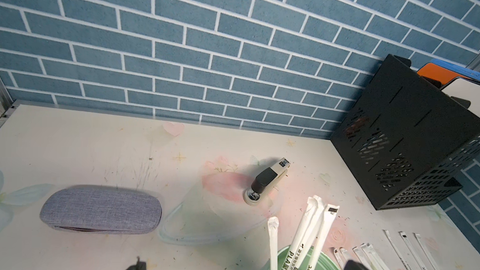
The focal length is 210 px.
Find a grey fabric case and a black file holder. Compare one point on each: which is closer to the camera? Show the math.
Grey fabric case: pixel (94, 209), depth ≈ 31.4 cm
Black file holder: pixel (405, 139), depth ≈ 48.5 cm
Comparison: 31.4 < 48.5
Closer to the camera: grey fabric case
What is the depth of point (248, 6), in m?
0.422
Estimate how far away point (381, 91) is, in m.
0.540
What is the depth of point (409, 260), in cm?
47.3
